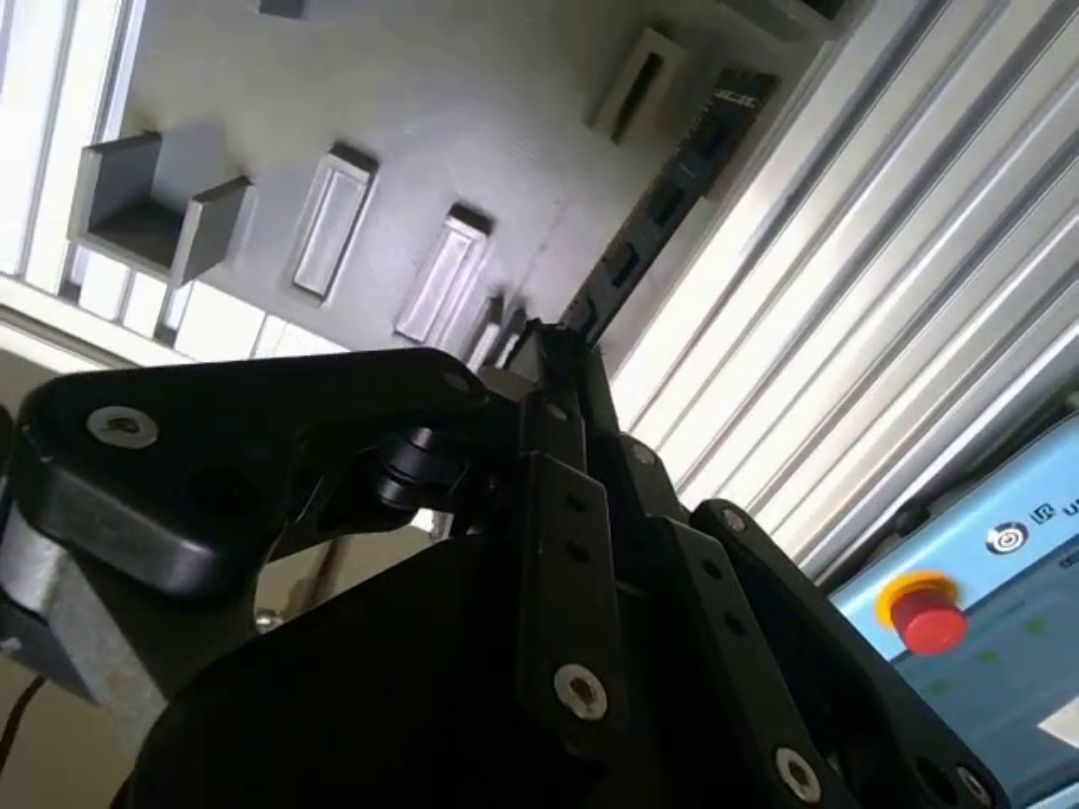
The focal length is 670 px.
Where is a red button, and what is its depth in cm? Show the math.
Position in the image: (931, 624)
Edges: (914, 591), (944, 652)
Size in the image = sqrt((944 - 914)**2 + (652 - 591)**2) = 68 px
Physical size ~ 2.9 cm
Distance = focal length * physical size / size in the image = 670 * 2.9 / 68 = 28.6 cm
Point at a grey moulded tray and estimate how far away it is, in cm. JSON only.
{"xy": [122, 219], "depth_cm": 23.1}
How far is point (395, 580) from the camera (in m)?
0.077
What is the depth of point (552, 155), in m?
0.242
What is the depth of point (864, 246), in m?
0.265
